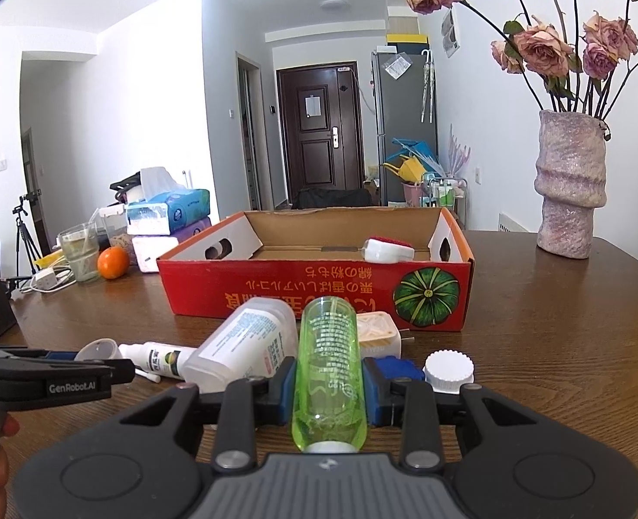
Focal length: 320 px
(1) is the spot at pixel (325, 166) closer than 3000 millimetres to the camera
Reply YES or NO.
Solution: NO
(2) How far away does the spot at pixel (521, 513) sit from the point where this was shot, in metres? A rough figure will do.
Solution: 0.03 metres
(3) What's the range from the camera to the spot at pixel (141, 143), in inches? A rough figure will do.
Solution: 103 inches
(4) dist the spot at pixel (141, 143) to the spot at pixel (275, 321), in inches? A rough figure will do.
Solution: 124 inches
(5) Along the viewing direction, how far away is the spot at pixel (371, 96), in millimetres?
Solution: 4113 millimetres
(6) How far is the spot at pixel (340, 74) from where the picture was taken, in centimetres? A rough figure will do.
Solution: 407 centimetres
